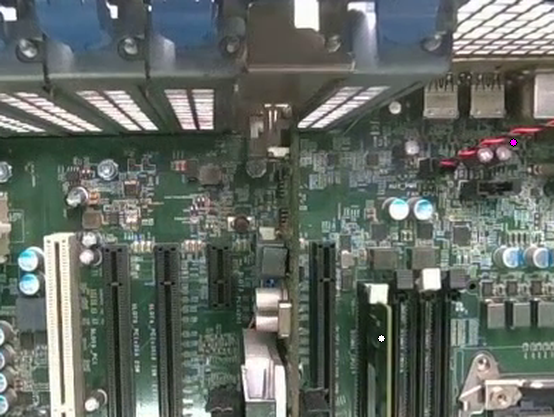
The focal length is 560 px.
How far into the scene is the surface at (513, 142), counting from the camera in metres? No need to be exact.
0.23 m
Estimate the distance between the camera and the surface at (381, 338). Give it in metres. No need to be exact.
0.21 m
